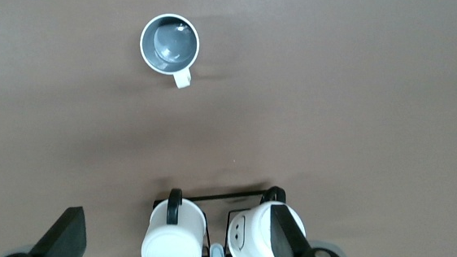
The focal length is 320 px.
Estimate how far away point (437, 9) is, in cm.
50.2
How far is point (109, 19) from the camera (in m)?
0.521
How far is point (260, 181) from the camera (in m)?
0.574
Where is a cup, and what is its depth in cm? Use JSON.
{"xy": [172, 243], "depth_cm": 43.8}
